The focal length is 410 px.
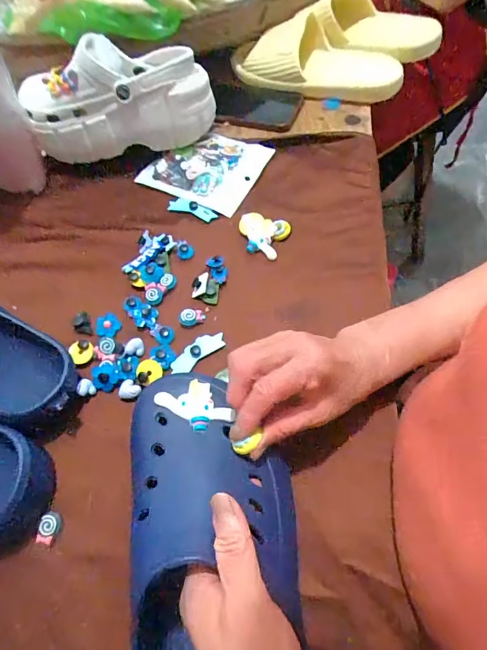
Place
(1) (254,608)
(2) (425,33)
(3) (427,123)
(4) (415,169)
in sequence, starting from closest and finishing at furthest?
(1) (254,608) → (2) (425,33) → (3) (427,123) → (4) (415,169)

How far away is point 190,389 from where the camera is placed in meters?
0.322

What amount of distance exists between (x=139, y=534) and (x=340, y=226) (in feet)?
1.191

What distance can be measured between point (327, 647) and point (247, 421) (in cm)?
15.7

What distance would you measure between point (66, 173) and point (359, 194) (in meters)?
0.390

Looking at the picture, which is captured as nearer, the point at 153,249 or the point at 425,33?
the point at 153,249

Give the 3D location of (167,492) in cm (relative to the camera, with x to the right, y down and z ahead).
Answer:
(-5.1, 11.4, 28.0)

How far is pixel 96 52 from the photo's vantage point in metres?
0.476

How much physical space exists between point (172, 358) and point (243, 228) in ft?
0.565

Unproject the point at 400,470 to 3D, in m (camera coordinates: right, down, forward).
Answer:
(0.116, 0.108, 0.305)

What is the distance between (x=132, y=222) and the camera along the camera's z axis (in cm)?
50.4

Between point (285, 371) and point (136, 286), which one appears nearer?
point (285, 371)

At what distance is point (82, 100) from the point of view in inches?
19.16

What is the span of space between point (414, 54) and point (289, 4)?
249mm

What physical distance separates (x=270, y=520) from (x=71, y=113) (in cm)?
49.5

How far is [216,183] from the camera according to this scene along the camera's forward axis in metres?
0.506

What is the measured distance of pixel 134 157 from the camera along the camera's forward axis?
54.1 cm

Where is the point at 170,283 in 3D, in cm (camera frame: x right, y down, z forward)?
(-7.7, -4.4, 44.0)

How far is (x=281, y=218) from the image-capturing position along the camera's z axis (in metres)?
0.469

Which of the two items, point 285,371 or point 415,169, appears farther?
point 415,169

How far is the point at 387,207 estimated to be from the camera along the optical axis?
43.26 inches

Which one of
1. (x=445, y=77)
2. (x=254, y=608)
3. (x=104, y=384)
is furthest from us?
(x=445, y=77)

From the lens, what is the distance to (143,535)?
0.264 meters
